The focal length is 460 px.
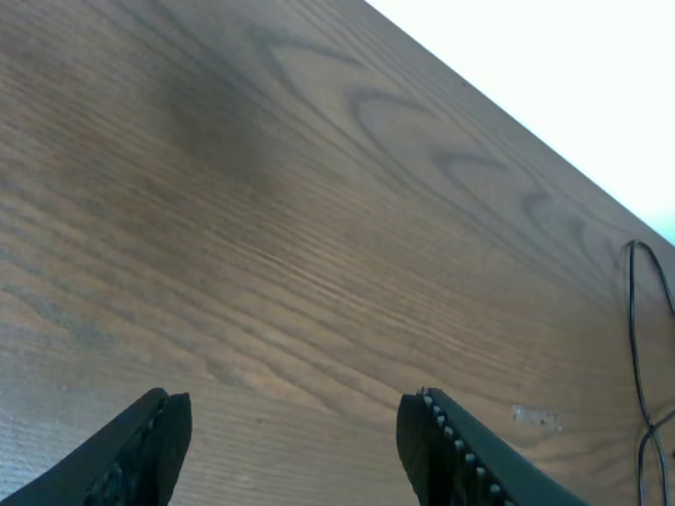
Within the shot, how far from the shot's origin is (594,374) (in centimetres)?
54.0

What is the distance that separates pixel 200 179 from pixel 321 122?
116 millimetres

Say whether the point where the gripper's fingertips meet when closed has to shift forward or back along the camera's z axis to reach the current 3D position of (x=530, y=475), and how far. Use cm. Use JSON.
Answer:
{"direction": "back", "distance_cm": 3.0}

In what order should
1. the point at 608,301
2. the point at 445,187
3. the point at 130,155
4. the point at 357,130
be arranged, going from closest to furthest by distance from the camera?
the point at 130,155, the point at 357,130, the point at 445,187, the point at 608,301

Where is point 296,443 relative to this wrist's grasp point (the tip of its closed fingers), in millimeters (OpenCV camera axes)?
(-20, 97, 218)

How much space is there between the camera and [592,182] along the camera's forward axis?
60.2 cm

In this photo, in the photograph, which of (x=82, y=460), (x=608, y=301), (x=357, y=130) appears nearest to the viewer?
(x=82, y=460)

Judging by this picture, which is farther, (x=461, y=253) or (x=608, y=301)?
(x=608, y=301)

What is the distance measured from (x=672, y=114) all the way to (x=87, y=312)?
0.551 metres

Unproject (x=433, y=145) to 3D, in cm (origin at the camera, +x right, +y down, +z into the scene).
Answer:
(8.9, -10.1, 43.8)

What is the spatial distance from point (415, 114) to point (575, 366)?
1.076 feet

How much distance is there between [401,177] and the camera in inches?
16.05

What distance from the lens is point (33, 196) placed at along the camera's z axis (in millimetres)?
239

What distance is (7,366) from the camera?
22.2cm

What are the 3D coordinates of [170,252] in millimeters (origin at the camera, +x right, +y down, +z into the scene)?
(-106, 0, 280)

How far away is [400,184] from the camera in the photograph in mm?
405

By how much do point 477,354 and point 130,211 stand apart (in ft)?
1.064

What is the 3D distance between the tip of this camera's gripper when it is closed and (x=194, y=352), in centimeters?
20.5

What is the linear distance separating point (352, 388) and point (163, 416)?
10.75 inches

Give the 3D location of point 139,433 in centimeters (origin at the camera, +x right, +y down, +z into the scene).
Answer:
(-3.3, 3.0, 7.3)

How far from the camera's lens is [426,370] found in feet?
1.288

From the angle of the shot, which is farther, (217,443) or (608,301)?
(608,301)

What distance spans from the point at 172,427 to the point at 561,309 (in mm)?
514

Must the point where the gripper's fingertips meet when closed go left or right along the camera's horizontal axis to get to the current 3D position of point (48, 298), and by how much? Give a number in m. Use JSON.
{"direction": "left", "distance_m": 0.150}

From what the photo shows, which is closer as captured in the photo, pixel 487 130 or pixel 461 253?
pixel 461 253

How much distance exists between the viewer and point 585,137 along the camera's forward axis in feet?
1.740

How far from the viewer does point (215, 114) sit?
0.312m
